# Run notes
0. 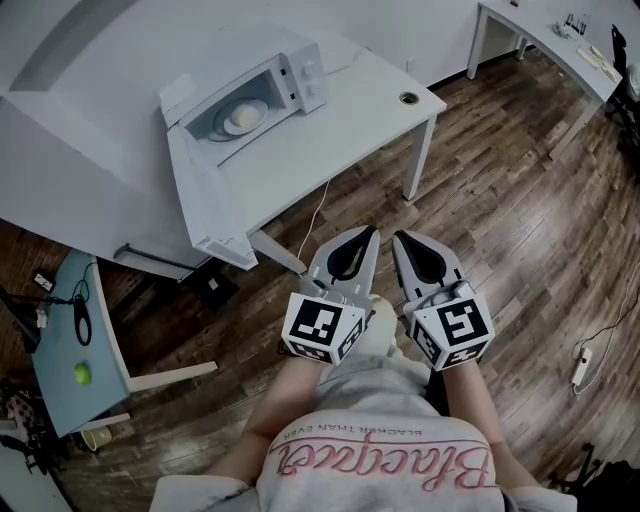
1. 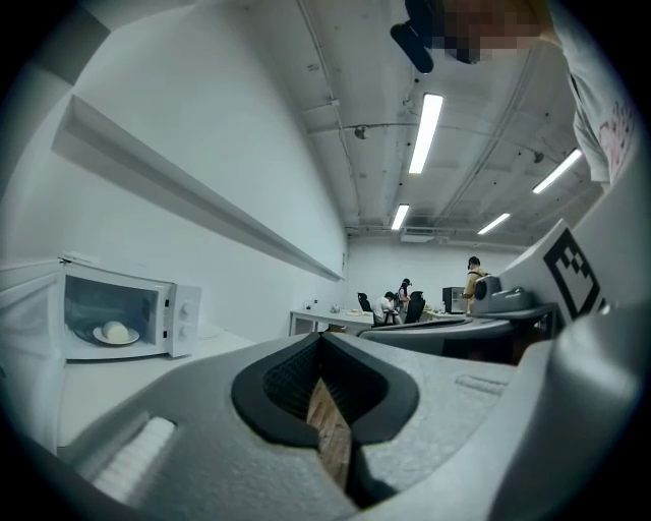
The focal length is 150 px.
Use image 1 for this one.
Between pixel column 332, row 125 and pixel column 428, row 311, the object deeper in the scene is pixel column 428, row 311.
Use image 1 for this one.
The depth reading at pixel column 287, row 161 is 1.3 meters.
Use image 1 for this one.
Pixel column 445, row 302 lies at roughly 2.3 meters from the camera.
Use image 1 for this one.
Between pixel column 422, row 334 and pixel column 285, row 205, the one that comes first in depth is pixel column 422, row 334.
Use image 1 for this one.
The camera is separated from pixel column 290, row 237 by 1.5 meters.
